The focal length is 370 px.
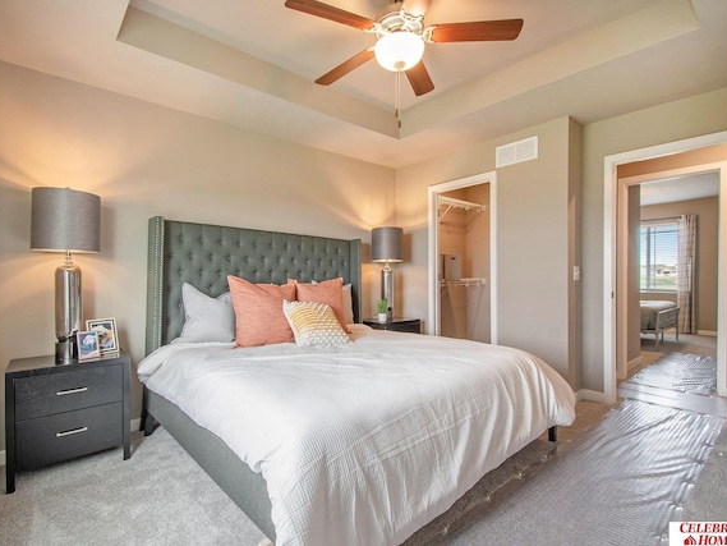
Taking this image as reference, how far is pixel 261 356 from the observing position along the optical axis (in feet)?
7.02

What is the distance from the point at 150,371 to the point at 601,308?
375cm

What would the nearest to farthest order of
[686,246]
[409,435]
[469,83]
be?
[409,435] → [469,83] → [686,246]

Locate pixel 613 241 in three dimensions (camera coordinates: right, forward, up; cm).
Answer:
(225, 338, 29)

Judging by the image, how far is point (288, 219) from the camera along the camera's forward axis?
12.0ft

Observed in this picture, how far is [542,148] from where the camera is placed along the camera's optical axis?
3408mm

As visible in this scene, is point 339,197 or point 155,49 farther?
point 339,197

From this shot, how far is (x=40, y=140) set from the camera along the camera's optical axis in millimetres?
2394

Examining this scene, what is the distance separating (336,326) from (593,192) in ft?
8.92

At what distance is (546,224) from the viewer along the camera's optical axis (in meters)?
3.39

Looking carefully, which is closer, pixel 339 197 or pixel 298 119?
pixel 298 119

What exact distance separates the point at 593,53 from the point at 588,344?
2448mm

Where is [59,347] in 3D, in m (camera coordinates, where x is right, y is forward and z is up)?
(-1.86, 2.18, -0.45)

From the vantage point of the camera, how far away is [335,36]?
2.47 m

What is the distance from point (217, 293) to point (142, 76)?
5.40ft

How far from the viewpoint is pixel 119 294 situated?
2675 millimetres

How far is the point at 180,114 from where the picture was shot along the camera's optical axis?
2993mm

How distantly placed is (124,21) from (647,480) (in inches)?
157

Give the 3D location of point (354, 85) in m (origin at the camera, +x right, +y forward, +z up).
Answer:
(-0.08, 3.10, 1.59)

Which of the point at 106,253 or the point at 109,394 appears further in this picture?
the point at 106,253

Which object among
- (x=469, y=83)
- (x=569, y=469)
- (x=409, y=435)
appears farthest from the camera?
(x=469, y=83)

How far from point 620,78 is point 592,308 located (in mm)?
1931

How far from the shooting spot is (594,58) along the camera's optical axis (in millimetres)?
2465
